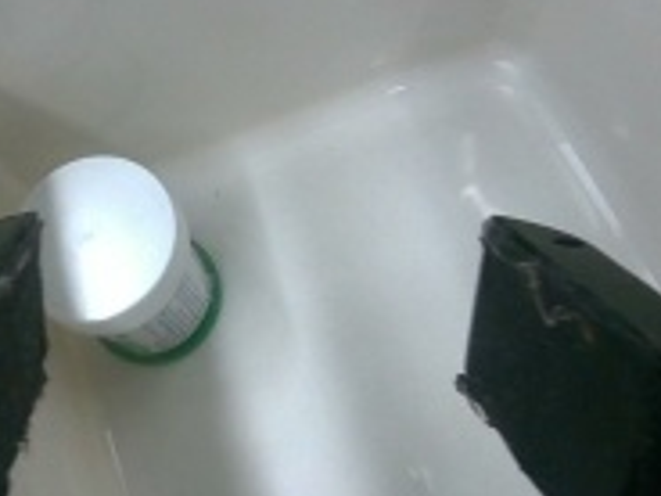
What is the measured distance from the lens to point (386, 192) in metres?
0.239

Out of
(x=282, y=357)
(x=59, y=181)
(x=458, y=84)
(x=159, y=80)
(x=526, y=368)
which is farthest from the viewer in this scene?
(x=458, y=84)

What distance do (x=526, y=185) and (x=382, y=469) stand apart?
9.0cm

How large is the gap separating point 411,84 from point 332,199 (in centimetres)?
4.2

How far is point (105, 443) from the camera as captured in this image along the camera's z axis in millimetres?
212

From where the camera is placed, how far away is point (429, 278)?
230 mm

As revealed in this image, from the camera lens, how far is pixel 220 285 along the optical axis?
22.7cm

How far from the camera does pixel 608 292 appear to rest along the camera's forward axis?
84mm

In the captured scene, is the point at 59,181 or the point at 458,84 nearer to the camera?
the point at 59,181

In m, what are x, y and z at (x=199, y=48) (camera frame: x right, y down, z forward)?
(-0.033, -0.050, 0.193)

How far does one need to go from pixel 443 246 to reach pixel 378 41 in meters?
0.061

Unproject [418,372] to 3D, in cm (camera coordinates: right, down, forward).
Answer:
(2.3, 3.4, 22.1)

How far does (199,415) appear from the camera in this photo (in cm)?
21.5

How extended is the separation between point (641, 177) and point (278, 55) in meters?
0.100

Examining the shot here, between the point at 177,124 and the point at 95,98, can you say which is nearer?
the point at 95,98

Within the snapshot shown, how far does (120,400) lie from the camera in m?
0.216

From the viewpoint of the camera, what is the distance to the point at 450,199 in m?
0.237

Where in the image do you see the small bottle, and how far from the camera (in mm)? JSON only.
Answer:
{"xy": [116, 246], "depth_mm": 172}
